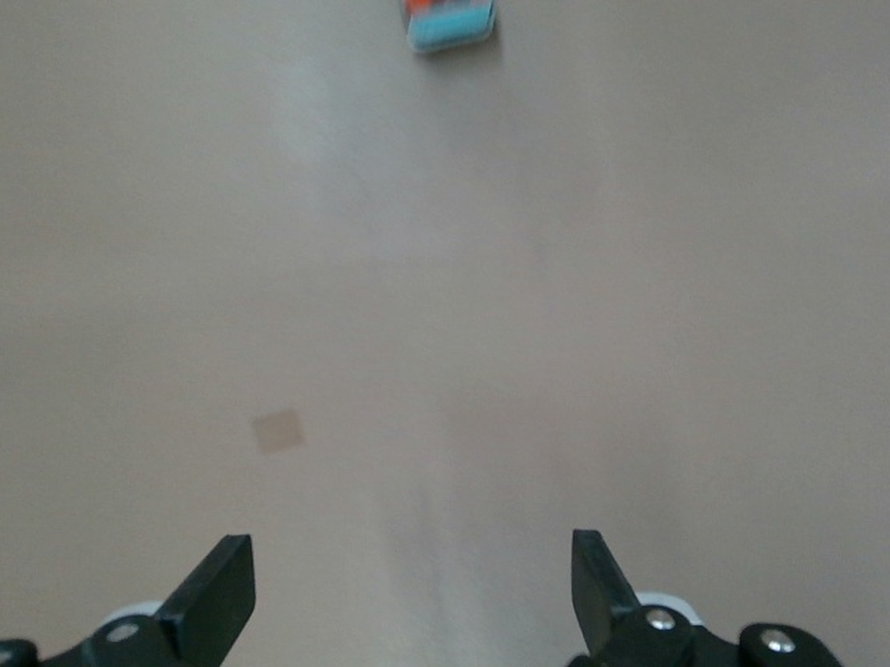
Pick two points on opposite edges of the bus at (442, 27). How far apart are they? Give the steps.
True span: about 5.3 cm
Edges: (406, 27), (494, 27)
Apparent span = 494 - 406 = 88 px
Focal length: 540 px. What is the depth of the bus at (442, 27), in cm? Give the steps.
Distance from the camera = focal length * true span / apparent span = 540 * 5.3 / 88 = 32.5 cm
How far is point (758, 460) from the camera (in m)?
0.34
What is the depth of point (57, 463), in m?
0.34
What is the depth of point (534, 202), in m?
0.33
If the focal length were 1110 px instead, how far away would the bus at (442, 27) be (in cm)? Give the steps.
Distance from the camera = focal length * true span / apparent span = 1110 * 5.3 / 88 = 66.9 cm
